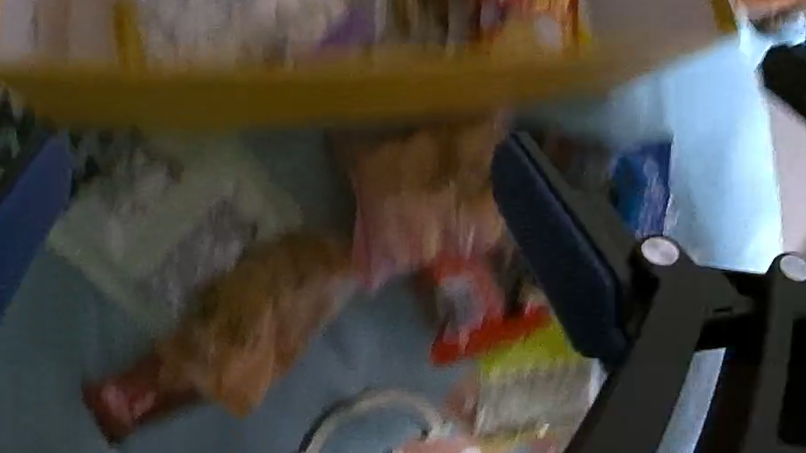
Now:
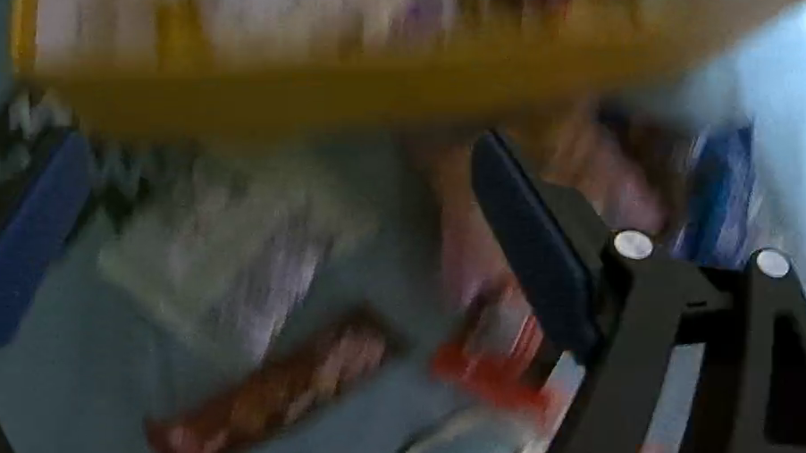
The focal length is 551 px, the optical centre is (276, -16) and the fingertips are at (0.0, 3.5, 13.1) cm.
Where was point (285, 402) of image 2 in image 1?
[211, 371]
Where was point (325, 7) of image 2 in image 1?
[258, 24]
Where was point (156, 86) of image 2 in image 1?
[106, 84]
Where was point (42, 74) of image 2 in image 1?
[1, 67]
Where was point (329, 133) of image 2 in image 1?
[259, 131]
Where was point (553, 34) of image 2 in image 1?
[477, 55]
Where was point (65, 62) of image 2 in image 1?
[23, 55]
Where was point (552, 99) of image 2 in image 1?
[471, 114]
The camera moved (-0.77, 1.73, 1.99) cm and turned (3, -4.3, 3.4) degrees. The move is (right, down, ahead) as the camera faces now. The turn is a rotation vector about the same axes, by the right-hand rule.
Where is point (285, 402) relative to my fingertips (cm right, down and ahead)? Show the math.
In image 1: (211, 371)
Lens distortion: too large to triangulate
Estimated depth ≈ 18.7 cm
Right of the camera ≈ 0.4 cm
Down from the camera ≈ 18.0 cm
Offset = (right, down, depth) − fingertips = (0.4, 18.0, 18.7) − (0.0, 3.5, 13.1) = (0.4, 14.5, 5.6) cm
If I closed now, would that point be between the fingertips? no
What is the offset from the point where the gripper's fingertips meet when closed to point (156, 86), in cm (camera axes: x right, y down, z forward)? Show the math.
In image 1: (106, 84)
Lens distortion: too large to triangulate
Estimated depth ≈ 14.8 cm
Right of the camera = (x − centre x) × depth / focal length = (156 − 276) × 14.8 / 551 = -3.2 cm
Down from the camera = (y − centre y) × depth / focal length = (86 − (-16)) × 14.8 / 551 = 2.7 cm
Offset = (right, down, depth) − fingertips = (-3.2, 2.7, 14.8) − (0.0, 3.5, 13.1) = (-3.2, -0.8, 1.7) cm
If I closed now, would that point be between the fingertips? no
